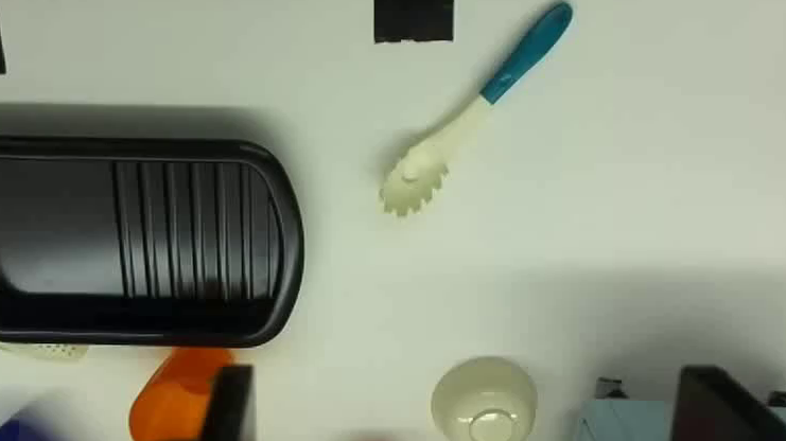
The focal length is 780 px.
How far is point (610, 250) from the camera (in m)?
0.56
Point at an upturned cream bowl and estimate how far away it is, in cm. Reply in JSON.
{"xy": [485, 402], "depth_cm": 57.6}
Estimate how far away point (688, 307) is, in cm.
57.4
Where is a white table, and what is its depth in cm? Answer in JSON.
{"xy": [690, 173], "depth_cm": 52.8}
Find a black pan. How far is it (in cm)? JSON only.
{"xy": [67, 228], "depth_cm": 55.4}
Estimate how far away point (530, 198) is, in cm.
53.8
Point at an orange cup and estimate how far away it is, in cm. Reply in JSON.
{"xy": [172, 402], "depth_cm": 52.8}
